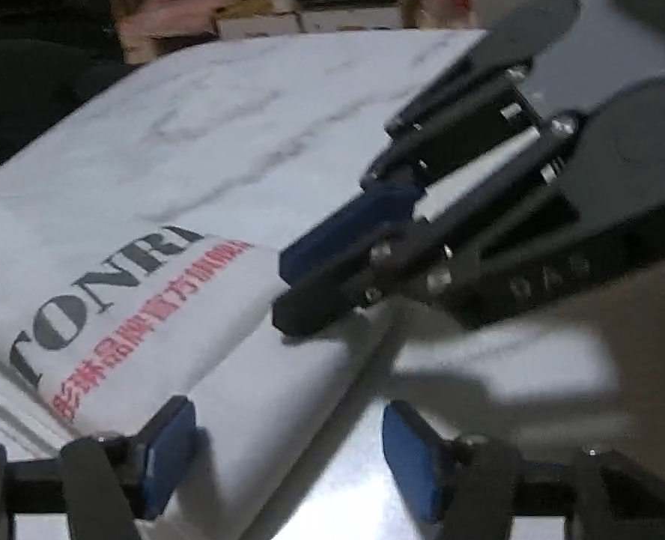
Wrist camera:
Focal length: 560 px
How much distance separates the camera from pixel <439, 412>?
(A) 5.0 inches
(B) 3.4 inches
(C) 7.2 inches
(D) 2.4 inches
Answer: (C)
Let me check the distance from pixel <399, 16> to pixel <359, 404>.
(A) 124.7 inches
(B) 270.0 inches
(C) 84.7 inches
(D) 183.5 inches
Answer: (C)
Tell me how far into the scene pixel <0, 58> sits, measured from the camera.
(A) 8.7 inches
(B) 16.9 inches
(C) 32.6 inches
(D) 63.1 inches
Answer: (C)
